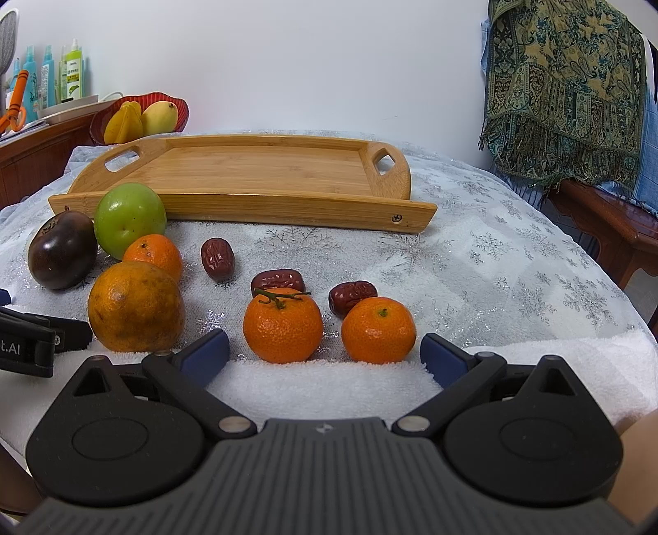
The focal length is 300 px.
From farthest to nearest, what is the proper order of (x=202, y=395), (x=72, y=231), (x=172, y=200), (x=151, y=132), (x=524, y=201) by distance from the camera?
1. (x=151, y=132)
2. (x=524, y=201)
3. (x=172, y=200)
4. (x=72, y=231)
5. (x=202, y=395)

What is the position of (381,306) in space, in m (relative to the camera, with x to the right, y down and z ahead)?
(0.027, 0.021, 0.145)

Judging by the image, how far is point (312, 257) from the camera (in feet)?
0.701

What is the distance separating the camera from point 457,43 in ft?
1.862

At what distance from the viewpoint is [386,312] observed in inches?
5.61

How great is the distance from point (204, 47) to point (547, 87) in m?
0.842

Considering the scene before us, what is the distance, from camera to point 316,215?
9.30 inches

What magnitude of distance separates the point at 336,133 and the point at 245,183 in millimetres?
497

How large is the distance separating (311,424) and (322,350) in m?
0.096

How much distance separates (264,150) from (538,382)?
43.0 cm

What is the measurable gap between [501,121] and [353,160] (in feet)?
1.394

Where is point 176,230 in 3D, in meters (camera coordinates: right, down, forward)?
(-0.123, -0.026, 0.231)

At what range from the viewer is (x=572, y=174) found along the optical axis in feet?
1.815

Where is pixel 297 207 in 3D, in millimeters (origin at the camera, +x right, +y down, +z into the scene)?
(-22, -42, 232)

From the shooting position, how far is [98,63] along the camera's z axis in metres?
0.572

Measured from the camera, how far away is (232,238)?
8.91 inches

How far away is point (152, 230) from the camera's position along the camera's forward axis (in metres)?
0.188

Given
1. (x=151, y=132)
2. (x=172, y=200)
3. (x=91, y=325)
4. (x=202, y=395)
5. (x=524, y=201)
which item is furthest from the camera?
(x=151, y=132)

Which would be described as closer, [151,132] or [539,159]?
[151,132]

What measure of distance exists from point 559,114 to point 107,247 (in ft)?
2.894

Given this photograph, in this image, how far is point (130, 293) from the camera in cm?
11.6

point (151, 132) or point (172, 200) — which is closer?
point (172, 200)

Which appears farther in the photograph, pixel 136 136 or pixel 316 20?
pixel 316 20
